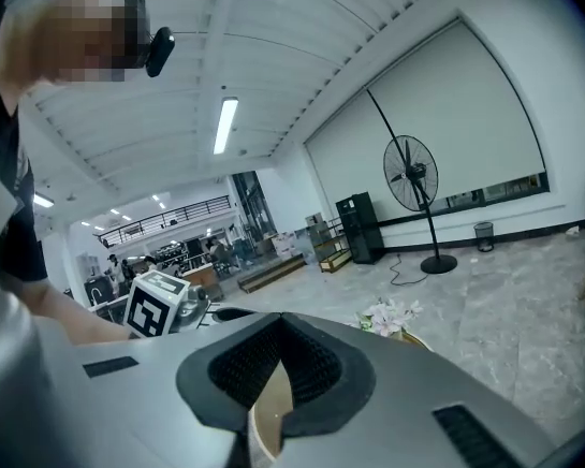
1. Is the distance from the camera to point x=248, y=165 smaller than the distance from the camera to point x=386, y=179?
No
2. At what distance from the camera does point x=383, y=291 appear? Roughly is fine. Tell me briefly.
The picture puts point x=383, y=291 at a depth of 5 ft.
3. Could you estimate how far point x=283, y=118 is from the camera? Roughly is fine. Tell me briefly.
The depth of point x=283, y=118 is 9 ft.
